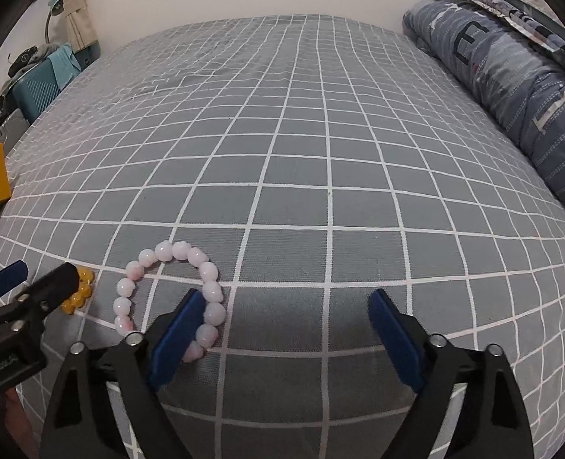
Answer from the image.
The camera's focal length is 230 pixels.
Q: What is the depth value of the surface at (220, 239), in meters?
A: 0.133 meters
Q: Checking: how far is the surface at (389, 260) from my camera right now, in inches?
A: 4.9 inches
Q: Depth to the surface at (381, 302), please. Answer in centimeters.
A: 9.1 centimeters
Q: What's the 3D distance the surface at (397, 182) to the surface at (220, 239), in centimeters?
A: 14.0 centimeters
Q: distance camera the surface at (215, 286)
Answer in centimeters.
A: 11.1 centimeters
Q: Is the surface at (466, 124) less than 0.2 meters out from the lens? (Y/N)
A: N
